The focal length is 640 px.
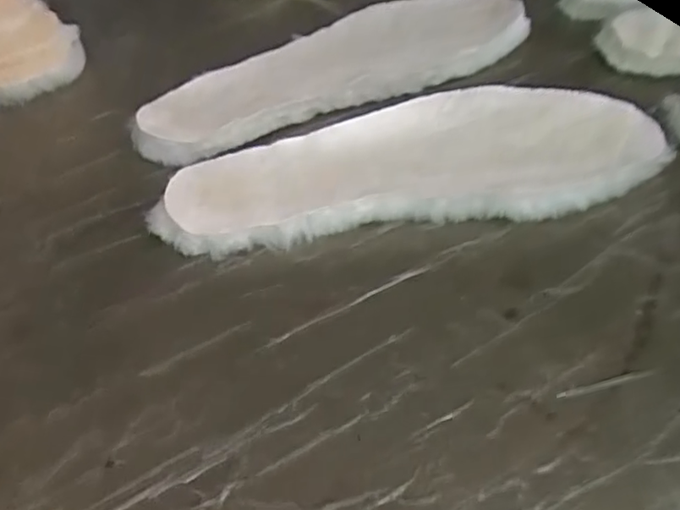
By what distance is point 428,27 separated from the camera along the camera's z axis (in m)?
0.44

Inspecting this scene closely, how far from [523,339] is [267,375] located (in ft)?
0.39

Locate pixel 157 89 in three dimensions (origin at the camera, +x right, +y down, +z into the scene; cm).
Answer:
(-12.4, -11.3, 43.6)

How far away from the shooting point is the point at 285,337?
0.31 meters

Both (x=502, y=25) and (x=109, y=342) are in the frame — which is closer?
(x=109, y=342)

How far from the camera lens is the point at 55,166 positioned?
0.42 m

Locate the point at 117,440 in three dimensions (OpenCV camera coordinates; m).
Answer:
(-0.097, 0.080, 0.278)

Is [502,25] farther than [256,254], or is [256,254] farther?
[502,25]

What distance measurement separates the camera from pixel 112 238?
364mm

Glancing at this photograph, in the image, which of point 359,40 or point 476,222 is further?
point 359,40

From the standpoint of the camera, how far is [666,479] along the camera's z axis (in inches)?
9.68

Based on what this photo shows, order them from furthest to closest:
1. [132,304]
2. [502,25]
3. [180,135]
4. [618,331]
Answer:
[502,25] → [180,135] → [132,304] → [618,331]

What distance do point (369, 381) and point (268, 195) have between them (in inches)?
4.71

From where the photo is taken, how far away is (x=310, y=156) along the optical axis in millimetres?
368

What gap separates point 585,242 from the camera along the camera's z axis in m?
0.33

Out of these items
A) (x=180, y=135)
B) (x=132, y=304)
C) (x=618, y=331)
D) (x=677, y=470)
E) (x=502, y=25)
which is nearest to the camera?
(x=677, y=470)

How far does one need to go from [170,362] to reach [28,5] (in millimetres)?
337

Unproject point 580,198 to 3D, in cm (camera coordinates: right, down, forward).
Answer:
(12.9, -3.0, 33.8)

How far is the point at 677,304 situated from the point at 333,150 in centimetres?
19.8

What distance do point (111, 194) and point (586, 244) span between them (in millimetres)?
275

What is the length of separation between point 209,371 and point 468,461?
0.12 m

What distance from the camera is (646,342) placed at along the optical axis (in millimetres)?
288

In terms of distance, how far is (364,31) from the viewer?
46.8 cm
